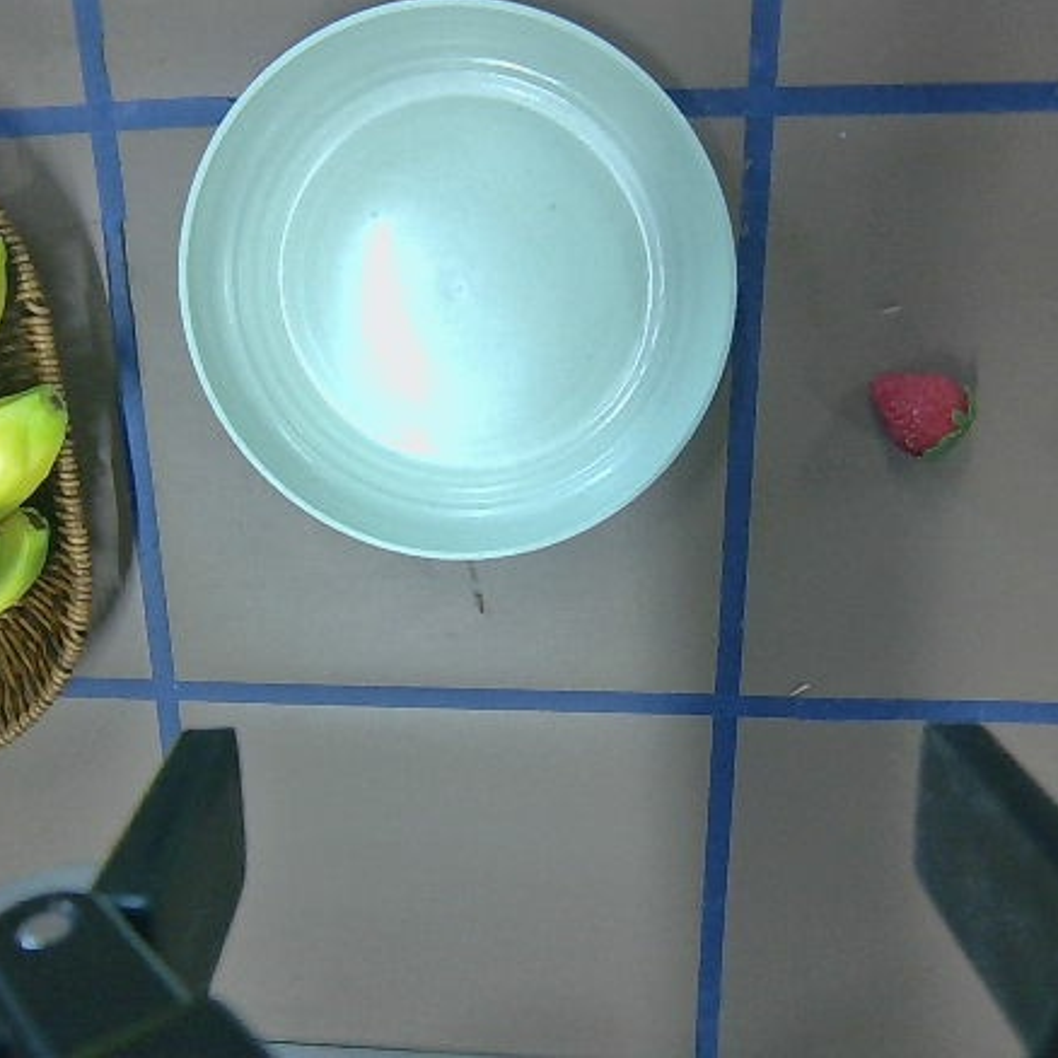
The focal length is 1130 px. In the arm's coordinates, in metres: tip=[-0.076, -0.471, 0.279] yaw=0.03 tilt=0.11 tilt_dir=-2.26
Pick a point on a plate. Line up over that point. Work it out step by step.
Plate: at (460, 250)
Spot straight below the gripper: (595, 370)
Offset right in the image ≈ -0.050 m
Offset up in the image ≈ 0.046 m
Image right, in the arm's axes = (cos(yaw), sin(yaw)) = (cos(0.03), sin(0.03)) = (1.000, 0.030)
Image up, in the arm's axes = (-sin(yaw), cos(yaw)) = (-0.030, 1.000)
Move = offset right × image right + offset up × image up = -0.050 × (1.000, 0.030) + 0.046 × (-0.030, 1.000) = (-0.051, 0.044) m
New position = tip + move = (-0.076, -0.471) + (-0.051, 0.044) = (-0.127, -0.427) m
Length of the move = √((-0.051)² + 0.044²) = 0.067 m
Lined up before the move (within 0.02 m)? 0.067 ≥ 0.02, so no
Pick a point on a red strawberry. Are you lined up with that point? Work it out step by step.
Red strawberry: at (926, 407)
Spot straight below the gripper: (595, 370)
Offset right in the image ≈ 0.116 m
Offset up in the image ≈ -0.009 m
Image right, in the arm's axes = (cos(yaw), sin(yaw)) = (cos(0.03), sin(0.03)) = (1.000, 0.030)
Image up, in the arm's axes = (-sin(yaw), cos(yaw)) = (-0.030, 1.000)
Move = offset right × image right + offset up × image up = 0.116 × (1.000, 0.030) + (-0.009) × (-0.030, 1.000) = (0.116, -0.006) m
New position = tip + move = (-0.076, -0.471) + (0.116, -0.006) = (0.040, -0.477) m
Length of the move = √(0.116² + (-0.006)²) = 0.116 m
Lined up (within 0.02 m)? 0.116 ≥ 0.02, so no
